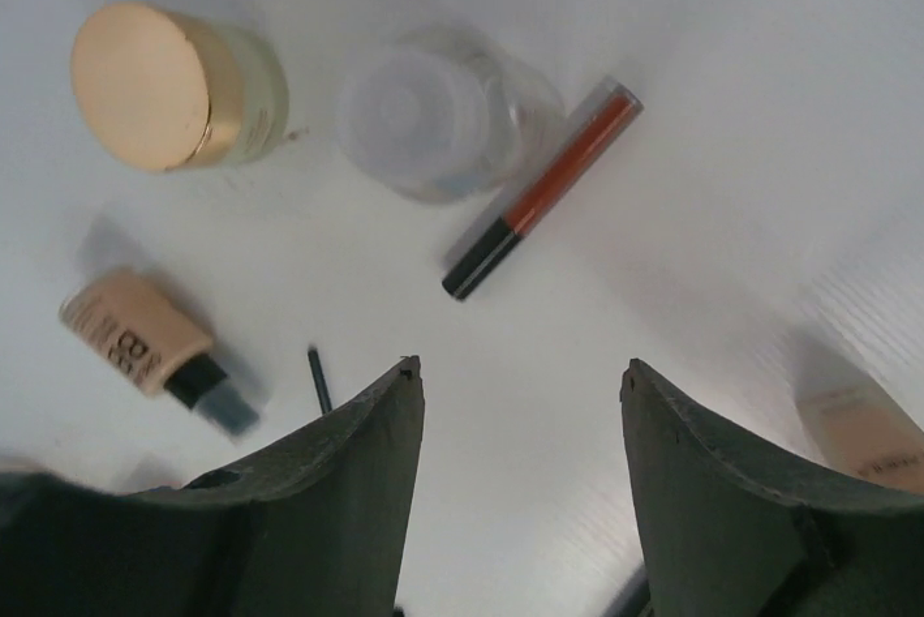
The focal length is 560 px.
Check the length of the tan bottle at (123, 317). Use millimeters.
I'd guess 91 mm.
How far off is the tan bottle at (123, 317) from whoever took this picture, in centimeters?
I'd say 24.1 cm.
